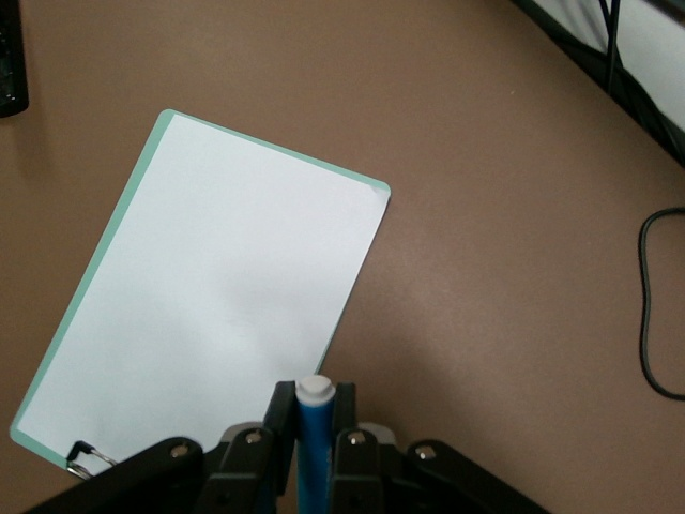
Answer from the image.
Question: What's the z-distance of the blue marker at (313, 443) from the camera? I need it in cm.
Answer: 14.5 cm.

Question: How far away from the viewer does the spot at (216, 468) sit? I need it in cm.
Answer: 10.6 cm.

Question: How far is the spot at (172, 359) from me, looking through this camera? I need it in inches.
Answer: 13.0 in.

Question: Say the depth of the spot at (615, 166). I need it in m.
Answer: 0.307 m.

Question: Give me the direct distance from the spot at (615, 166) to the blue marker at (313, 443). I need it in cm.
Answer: 30.0 cm.

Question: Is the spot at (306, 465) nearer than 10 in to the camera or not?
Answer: Yes.

